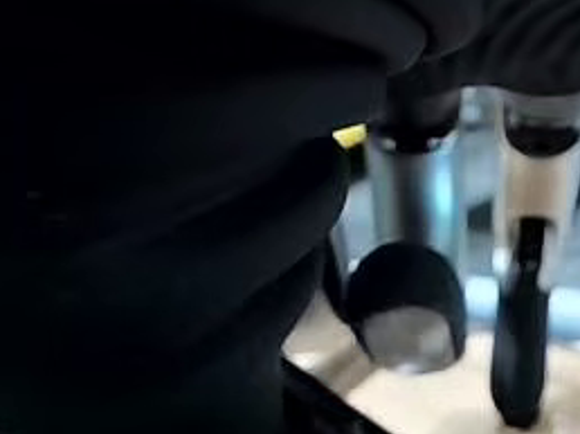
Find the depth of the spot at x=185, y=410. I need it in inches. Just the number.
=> 2.7
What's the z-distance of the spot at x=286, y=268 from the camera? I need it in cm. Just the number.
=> 7.0
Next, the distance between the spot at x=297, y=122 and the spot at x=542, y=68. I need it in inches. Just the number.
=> 1.4
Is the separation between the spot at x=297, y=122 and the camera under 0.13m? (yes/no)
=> Yes.
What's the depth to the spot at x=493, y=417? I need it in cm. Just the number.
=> 13.3
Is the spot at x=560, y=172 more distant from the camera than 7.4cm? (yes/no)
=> Yes.
